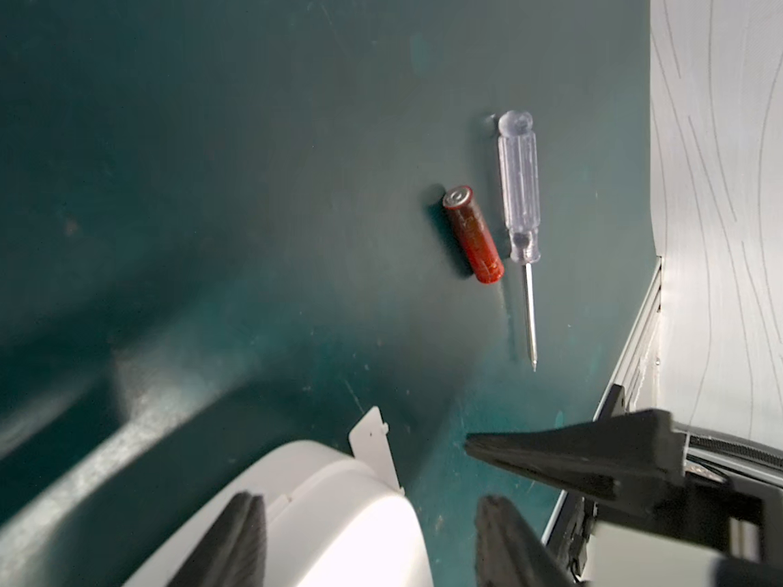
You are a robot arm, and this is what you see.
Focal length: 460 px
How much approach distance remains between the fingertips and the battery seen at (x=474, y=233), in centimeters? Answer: 12.1
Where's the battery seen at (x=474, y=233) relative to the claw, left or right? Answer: right
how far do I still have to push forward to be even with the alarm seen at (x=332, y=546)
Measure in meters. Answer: 0.005
